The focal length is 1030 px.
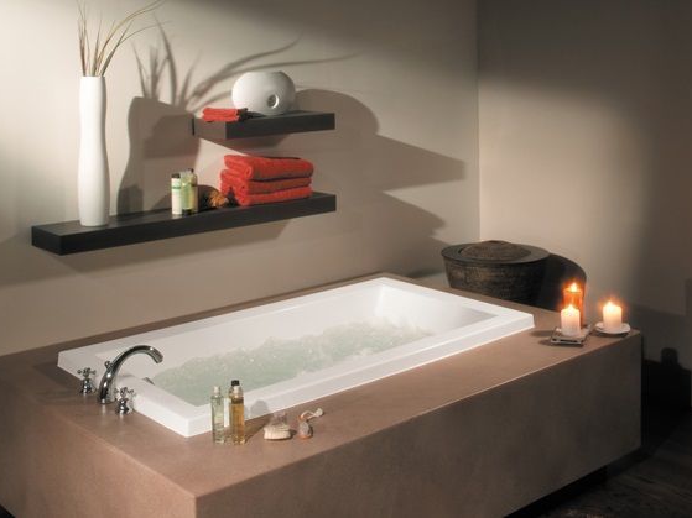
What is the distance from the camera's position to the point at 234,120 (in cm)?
358

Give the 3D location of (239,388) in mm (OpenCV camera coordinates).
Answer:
(-274, 335, 2659)

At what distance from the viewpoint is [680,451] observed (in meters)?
3.71

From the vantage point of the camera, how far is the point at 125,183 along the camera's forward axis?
3584 mm

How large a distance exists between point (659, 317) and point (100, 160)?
2.30 meters

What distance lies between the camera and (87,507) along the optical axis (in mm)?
2767

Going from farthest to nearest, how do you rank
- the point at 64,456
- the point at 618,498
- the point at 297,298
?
the point at 297,298
the point at 618,498
the point at 64,456

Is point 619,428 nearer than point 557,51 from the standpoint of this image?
Yes

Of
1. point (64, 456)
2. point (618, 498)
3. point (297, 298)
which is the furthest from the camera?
point (297, 298)

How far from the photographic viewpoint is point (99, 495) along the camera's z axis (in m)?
2.70

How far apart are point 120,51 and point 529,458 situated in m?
1.89

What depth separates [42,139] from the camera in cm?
334

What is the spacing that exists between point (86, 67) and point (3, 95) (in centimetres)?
28

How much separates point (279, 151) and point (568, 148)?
4.26ft

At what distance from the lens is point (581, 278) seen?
4.48 metres

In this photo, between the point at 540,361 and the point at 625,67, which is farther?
the point at 625,67

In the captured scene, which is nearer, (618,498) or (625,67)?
(618,498)

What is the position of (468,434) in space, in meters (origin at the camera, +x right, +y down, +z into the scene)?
(0.35, 0.50, 2.96)

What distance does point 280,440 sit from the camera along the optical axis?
2649 millimetres

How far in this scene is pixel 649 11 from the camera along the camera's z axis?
13.2ft

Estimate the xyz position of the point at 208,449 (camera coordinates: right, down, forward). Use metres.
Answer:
(-0.35, 0.48, 2.60)

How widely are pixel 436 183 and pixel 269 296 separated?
41.6 inches

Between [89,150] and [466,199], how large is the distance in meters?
2.08
